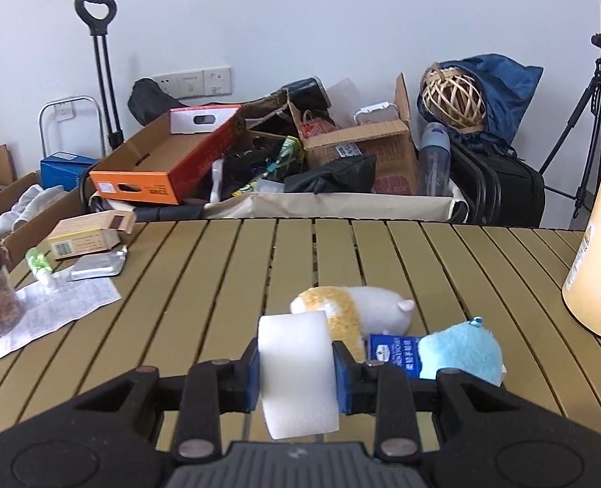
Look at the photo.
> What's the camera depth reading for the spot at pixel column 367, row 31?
885 millimetres.
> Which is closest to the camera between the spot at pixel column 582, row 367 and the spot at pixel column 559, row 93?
The spot at pixel column 582, row 367.
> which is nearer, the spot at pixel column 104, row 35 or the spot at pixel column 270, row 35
The spot at pixel column 104, row 35.
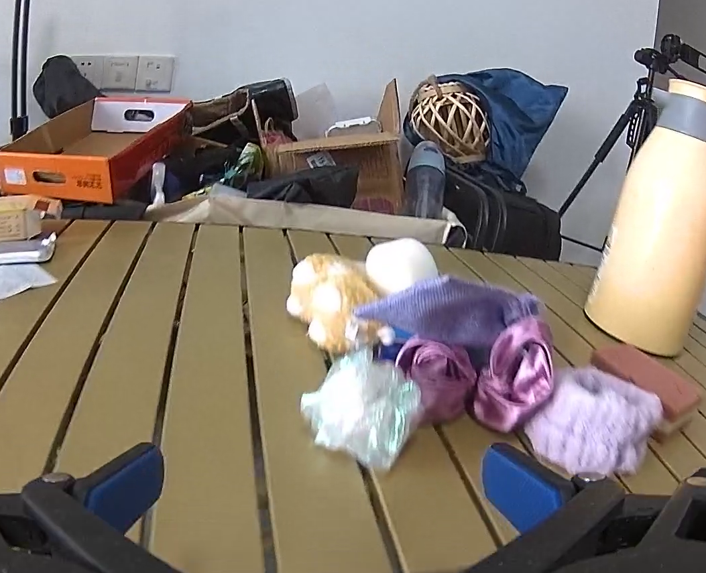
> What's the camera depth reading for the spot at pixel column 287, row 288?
504 millimetres.
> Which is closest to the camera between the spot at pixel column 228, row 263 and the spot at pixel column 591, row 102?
The spot at pixel column 228, row 263.
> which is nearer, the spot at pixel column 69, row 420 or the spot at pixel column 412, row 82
The spot at pixel column 69, row 420.
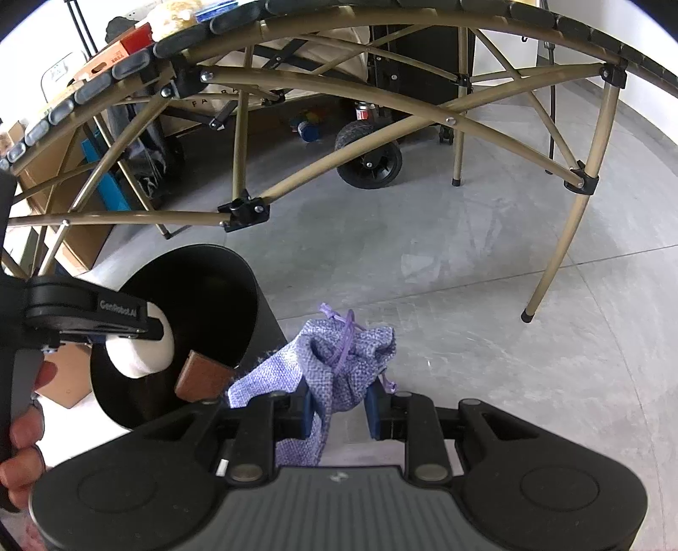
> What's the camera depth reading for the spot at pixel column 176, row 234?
808 millimetres.
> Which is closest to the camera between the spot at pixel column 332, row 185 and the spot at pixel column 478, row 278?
The spot at pixel column 478, row 278.
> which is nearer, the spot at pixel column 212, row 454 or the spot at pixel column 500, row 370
The spot at pixel column 212, row 454.
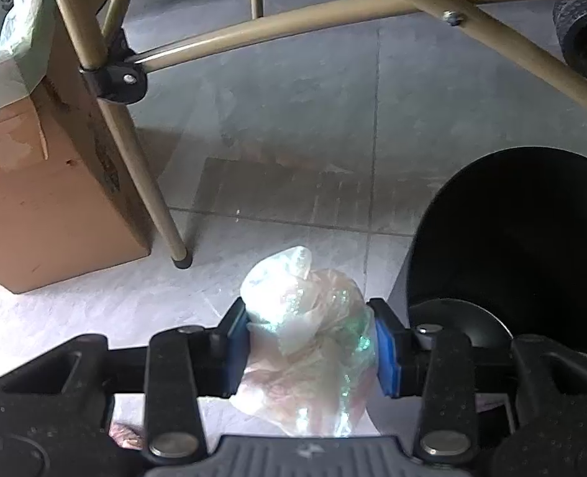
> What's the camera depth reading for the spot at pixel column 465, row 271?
452 millimetres.
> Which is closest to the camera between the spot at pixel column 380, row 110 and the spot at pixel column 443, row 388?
The spot at pixel column 443, row 388.
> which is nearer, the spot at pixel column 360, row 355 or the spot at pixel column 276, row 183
The spot at pixel column 360, row 355.
